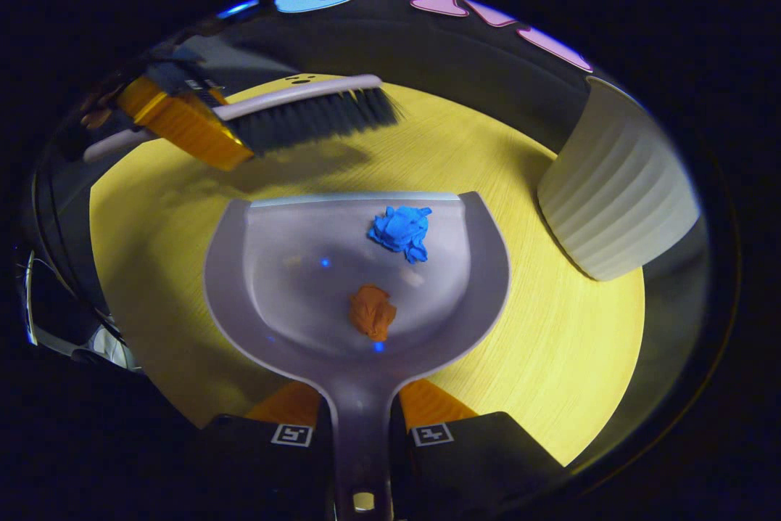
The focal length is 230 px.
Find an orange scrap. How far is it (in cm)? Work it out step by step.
Pixel: (372, 311)
Edge pixels: (349, 297), (391, 324)
Size in the image = sqrt((391 - 349)**2 + (324 - 297)**2) = 50 px
Physical size ~ 3.3 cm
Distance = focal length * physical size / size in the image = 230 * 3.3 / 50 = 15.2 cm
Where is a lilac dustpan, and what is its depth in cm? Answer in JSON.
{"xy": [300, 290], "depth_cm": 15.5}
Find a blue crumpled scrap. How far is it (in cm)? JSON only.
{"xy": [402, 231], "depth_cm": 15.9}
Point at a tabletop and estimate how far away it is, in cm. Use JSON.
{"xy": [547, 349], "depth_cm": 13.3}
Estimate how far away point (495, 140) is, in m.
0.284
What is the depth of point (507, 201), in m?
0.211
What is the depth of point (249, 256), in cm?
16.1
